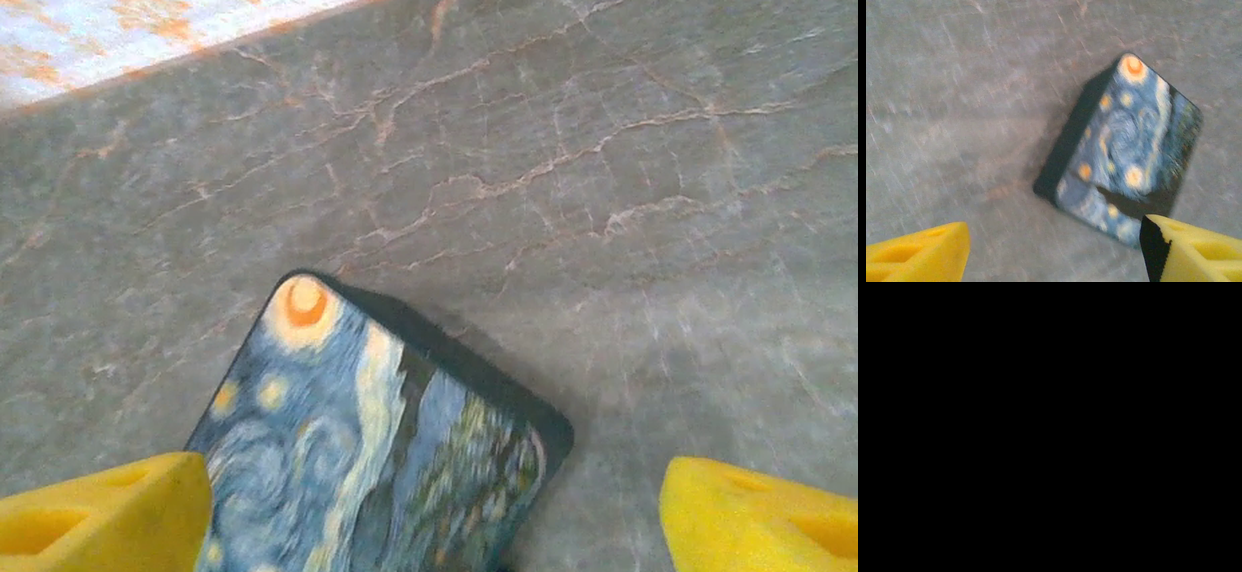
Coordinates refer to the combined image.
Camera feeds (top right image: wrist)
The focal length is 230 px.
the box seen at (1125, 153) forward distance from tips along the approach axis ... 13 cm
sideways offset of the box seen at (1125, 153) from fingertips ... right 7 cm
